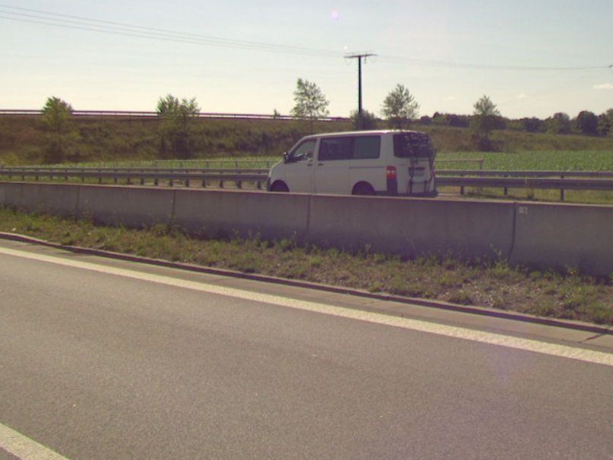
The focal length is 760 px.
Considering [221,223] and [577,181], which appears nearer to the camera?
[221,223]

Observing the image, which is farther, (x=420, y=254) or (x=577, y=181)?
(x=577, y=181)

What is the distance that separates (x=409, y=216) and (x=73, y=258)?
17.6 feet

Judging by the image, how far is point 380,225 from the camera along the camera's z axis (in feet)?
33.6

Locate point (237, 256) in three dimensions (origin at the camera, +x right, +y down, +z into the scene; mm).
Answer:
(-973, 354, 11180)

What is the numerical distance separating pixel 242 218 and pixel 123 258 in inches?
75.5

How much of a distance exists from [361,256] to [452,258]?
142 cm

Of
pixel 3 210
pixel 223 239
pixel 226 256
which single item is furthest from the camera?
pixel 3 210

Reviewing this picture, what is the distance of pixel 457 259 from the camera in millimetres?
9053

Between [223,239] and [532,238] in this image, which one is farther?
[223,239]

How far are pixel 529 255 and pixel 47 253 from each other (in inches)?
304

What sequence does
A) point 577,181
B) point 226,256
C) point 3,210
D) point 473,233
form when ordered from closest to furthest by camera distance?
point 473,233
point 226,256
point 3,210
point 577,181

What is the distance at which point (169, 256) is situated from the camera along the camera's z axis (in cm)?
1163

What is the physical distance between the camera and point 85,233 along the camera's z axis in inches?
566

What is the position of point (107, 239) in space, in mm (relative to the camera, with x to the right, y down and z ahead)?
(-3345, 134, 13339)

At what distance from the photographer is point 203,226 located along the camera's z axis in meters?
13.0

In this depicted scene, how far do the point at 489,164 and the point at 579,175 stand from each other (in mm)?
7770

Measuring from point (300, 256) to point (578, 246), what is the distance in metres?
3.86

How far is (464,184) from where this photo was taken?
16.1 meters

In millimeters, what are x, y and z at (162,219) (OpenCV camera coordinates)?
(-2538, -209, 13949)

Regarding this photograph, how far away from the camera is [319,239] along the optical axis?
1098 centimetres

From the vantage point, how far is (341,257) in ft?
33.2

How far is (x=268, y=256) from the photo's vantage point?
10933 mm
